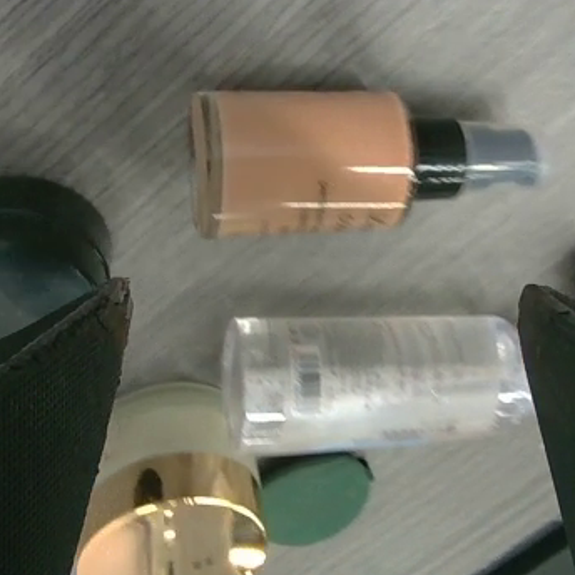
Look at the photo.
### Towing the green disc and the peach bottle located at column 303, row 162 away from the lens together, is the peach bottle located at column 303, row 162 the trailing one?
yes

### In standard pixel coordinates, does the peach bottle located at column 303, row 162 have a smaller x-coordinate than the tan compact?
no

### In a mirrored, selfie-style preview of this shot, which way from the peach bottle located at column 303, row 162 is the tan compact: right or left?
right

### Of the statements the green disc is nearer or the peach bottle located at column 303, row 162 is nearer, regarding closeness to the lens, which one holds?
the peach bottle is nearer

